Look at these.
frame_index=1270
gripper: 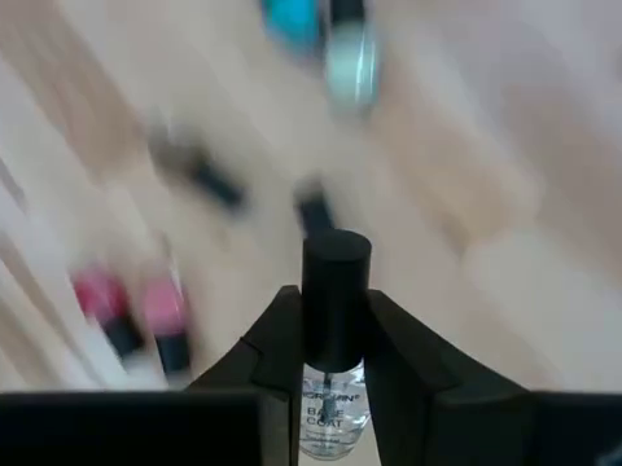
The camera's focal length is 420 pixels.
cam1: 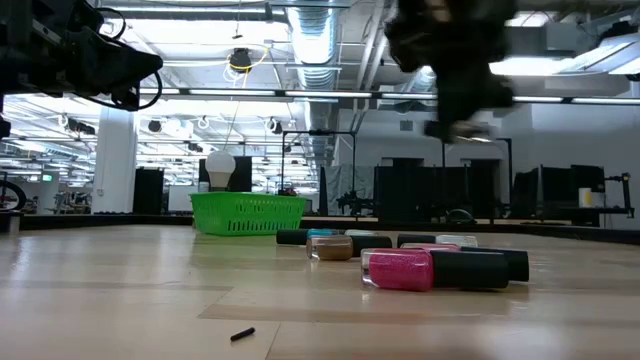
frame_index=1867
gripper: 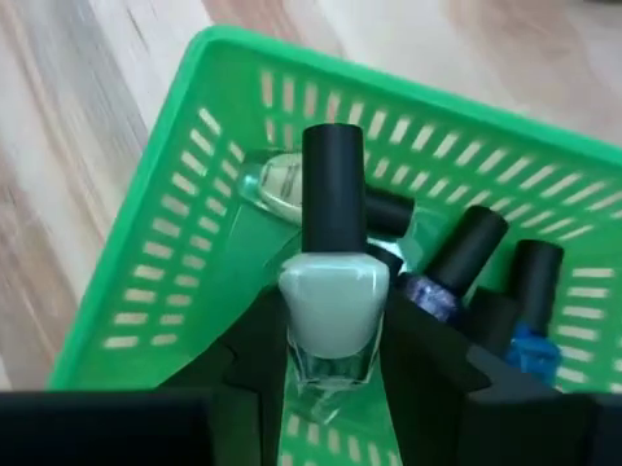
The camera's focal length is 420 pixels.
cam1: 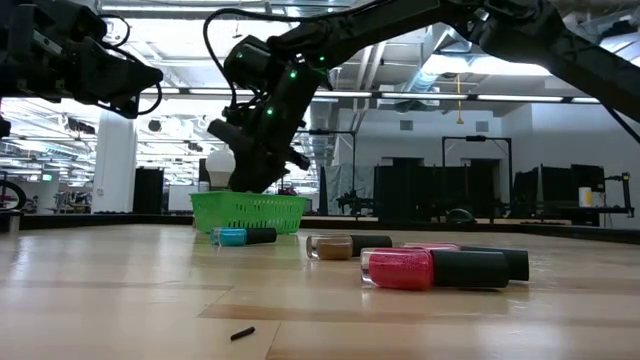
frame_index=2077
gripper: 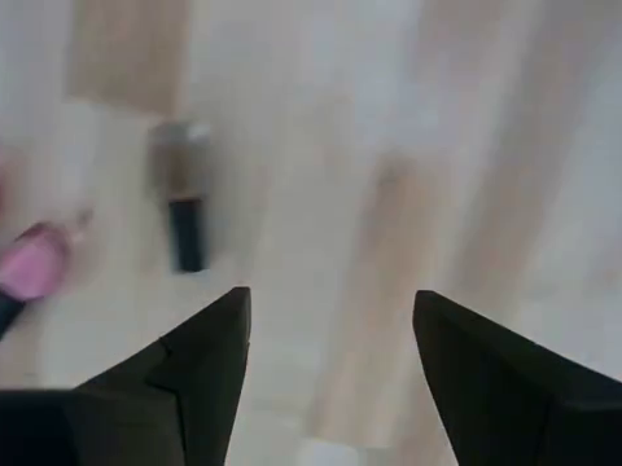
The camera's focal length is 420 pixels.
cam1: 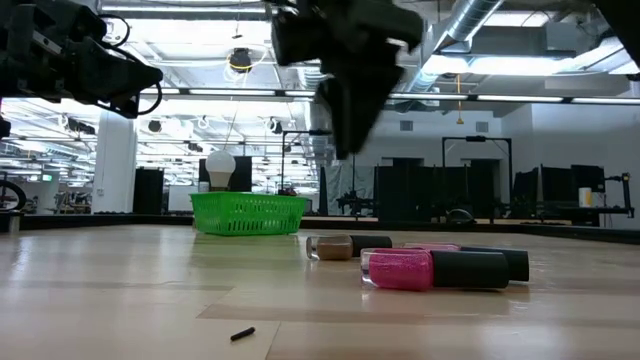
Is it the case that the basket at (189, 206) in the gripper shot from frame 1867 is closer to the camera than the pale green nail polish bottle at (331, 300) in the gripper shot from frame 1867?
Nope
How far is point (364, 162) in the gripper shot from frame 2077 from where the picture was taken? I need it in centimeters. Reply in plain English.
The depth of point (364, 162) in the gripper shot from frame 2077 is 18.6 centimetres.
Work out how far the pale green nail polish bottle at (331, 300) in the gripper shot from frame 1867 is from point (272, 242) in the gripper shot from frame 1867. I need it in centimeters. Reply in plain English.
distance from the pale green nail polish bottle at (331, 300) in the gripper shot from frame 1867 to point (272, 242) in the gripper shot from frame 1867 is roughly 6.5 centimetres
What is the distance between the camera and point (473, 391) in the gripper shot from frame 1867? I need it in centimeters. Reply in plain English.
The depth of point (473, 391) in the gripper shot from frame 1867 is 5.9 centimetres.
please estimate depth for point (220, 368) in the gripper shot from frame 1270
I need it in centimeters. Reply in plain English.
Point (220, 368) in the gripper shot from frame 1270 lies at roughly 6.5 centimetres from the camera.
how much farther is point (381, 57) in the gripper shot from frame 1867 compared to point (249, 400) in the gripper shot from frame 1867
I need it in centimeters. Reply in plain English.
Point (381, 57) in the gripper shot from frame 1867 is farther from the camera than point (249, 400) in the gripper shot from frame 1867 by 11.7 centimetres.
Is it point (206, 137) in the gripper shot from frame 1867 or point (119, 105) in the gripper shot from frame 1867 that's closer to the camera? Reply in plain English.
Of point (206, 137) in the gripper shot from frame 1867 and point (119, 105) in the gripper shot from frame 1867, the lower depth value goes to point (206, 137) in the gripper shot from frame 1867.
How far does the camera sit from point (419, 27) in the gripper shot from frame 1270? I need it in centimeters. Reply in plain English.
Point (419, 27) in the gripper shot from frame 1270 lies at roughly 19.9 centimetres from the camera.
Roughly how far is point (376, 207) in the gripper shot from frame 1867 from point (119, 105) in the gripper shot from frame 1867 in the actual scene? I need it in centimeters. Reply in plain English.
Point (119, 105) in the gripper shot from frame 1867 lies at a distance from point (376, 207) in the gripper shot from frame 1867 of about 11.2 centimetres.
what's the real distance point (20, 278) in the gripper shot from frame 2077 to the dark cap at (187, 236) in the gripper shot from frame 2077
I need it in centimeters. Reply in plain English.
The Euclidean distance from point (20, 278) in the gripper shot from frame 2077 to the dark cap at (187, 236) in the gripper shot from frame 2077 measures 8.2 centimetres.
